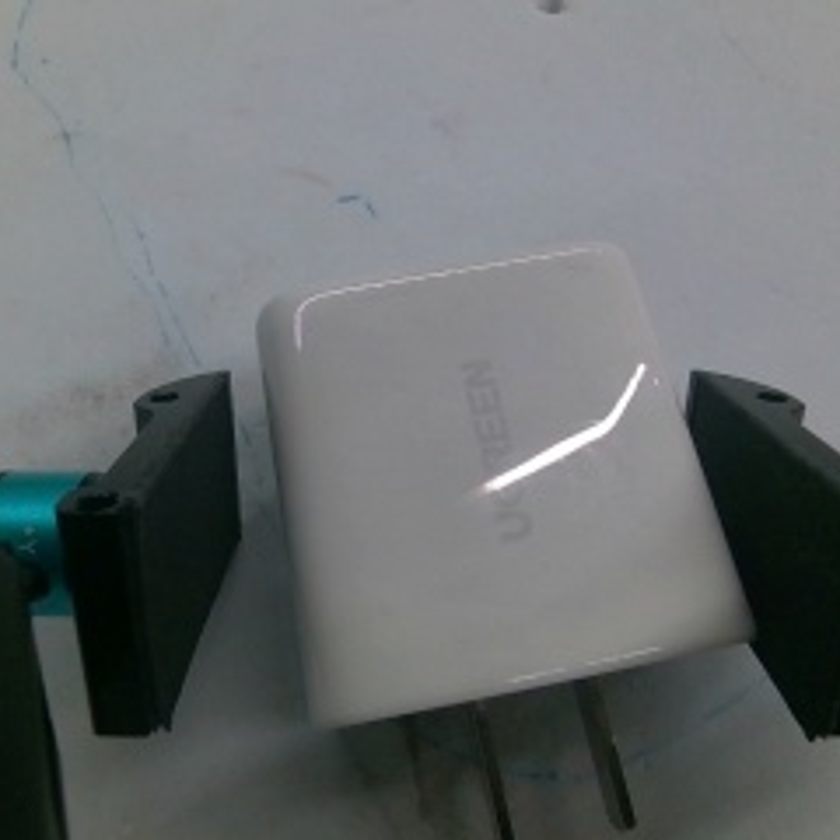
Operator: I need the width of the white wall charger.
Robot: 4 cm
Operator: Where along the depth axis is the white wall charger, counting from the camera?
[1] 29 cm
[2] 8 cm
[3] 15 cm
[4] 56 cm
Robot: [2]
